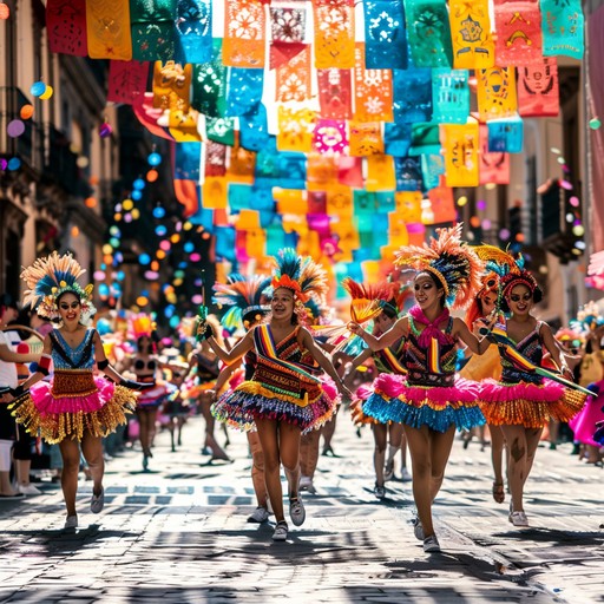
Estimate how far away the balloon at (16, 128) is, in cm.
1550.8
